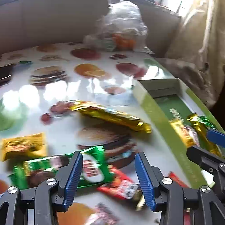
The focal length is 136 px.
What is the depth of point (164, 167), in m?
0.20
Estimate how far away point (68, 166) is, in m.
0.09
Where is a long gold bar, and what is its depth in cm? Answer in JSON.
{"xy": [110, 116], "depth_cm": 21.8}
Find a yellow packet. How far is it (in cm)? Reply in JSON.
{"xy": [23, 145], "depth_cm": 15.9}
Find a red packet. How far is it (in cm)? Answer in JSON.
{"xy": [121, 186], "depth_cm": 15.6}
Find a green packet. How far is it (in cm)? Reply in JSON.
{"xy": [95, 169], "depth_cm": 16.9}
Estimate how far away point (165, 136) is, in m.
0.23
